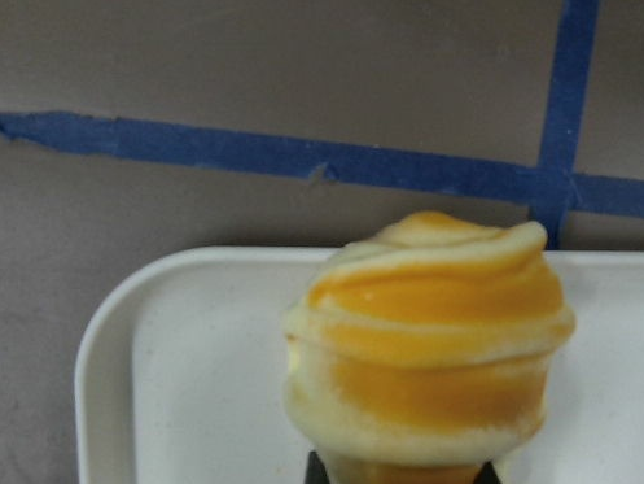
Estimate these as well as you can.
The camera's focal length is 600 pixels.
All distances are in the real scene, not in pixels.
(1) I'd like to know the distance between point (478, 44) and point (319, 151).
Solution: 4.8 centimeters
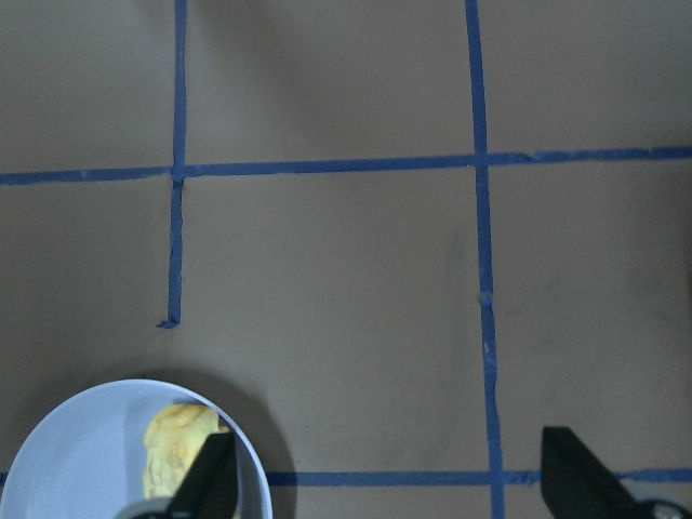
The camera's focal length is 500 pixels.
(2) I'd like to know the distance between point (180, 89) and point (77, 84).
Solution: 8.9 centimeters
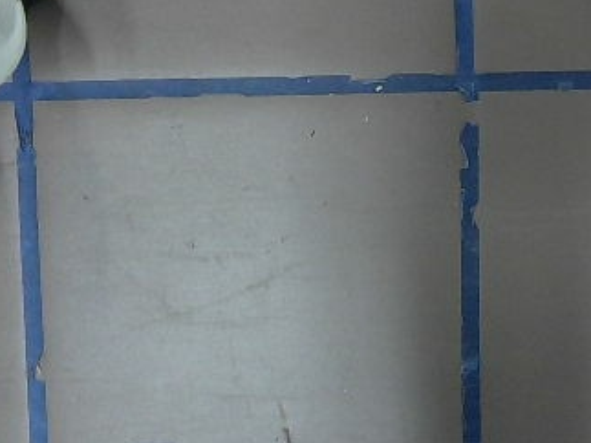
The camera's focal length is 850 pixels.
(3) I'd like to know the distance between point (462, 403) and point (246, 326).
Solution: 12.8 centimeters
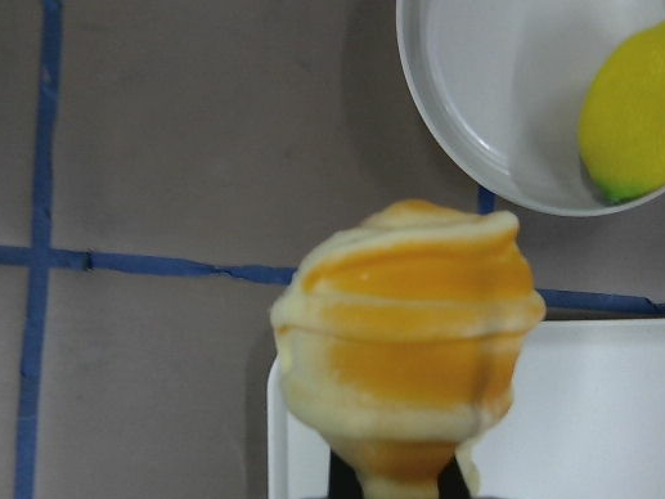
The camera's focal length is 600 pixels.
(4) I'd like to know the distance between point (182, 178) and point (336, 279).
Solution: 21.2 centimeters
